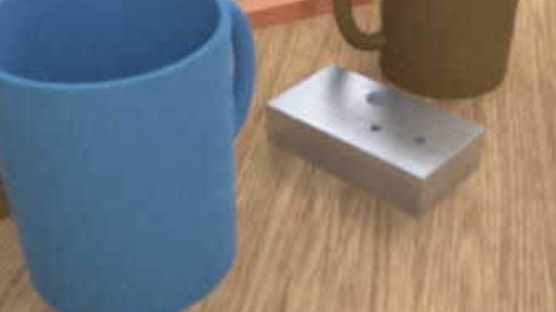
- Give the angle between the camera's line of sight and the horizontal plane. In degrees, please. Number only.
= 36
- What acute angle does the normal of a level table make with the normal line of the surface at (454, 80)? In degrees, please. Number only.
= 89
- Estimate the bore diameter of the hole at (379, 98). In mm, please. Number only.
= 14
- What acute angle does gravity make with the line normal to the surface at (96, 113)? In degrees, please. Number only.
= 89
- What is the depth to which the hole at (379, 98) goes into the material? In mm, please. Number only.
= 4
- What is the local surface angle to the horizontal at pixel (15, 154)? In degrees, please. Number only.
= 88
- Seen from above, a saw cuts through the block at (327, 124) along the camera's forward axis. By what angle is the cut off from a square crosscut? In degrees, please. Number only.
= 42
